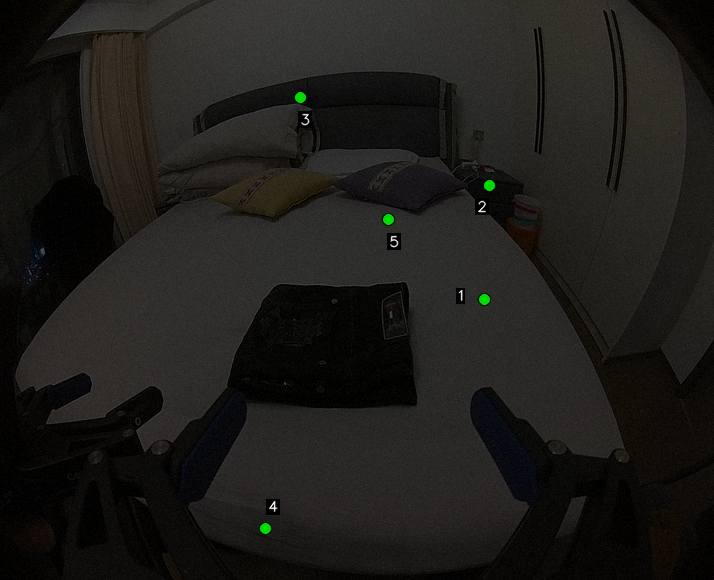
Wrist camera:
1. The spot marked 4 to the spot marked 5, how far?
30.5 inches
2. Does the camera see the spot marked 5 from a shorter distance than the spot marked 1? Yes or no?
no
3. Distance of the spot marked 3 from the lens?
52.6 inches
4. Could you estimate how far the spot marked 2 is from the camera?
57.0 inches
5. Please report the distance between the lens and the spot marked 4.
7.9 inches
